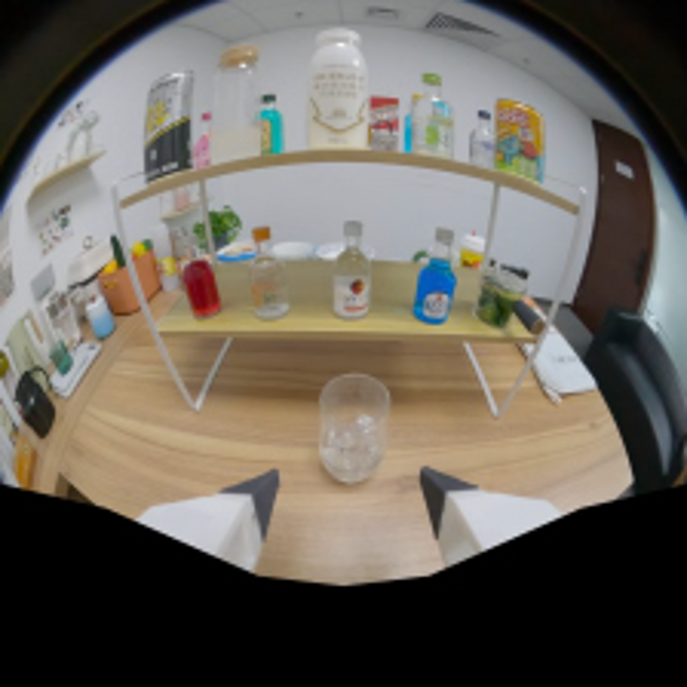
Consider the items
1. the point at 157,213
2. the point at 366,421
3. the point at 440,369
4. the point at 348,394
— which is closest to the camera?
the point at 348,394

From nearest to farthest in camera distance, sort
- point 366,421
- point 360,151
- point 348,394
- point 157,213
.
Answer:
point 360,151, point 348,394, point 366,421, point 157,213

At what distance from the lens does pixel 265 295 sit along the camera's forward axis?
0.259 m

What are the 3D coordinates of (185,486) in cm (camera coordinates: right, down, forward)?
(-20.8, 18.5, 27.0)

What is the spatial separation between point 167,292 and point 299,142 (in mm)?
1538

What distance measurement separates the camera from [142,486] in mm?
253

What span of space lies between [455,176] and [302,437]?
2.090 m

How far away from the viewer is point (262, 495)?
100 mm

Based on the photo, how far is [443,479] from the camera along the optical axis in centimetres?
10.4

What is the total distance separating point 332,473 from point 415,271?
0.305m

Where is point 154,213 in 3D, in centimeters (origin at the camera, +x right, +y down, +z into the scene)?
(-98.9, -69.4, 100.3)

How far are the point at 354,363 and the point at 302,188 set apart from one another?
1.771 m

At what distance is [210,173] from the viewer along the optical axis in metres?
0.165

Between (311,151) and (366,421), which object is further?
(366,421)

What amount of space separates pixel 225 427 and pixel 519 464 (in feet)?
1.412

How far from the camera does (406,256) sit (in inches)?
80.85

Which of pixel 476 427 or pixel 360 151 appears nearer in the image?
pixel 360 151

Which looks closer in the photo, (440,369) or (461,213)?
(440,369)

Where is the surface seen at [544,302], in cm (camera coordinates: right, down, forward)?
(212.0, -45.8, 221.4)

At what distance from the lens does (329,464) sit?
26.3cm

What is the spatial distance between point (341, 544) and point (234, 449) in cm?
18.9

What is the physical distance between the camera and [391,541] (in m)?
0.234

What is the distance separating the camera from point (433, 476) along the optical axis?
11.1 centimetres
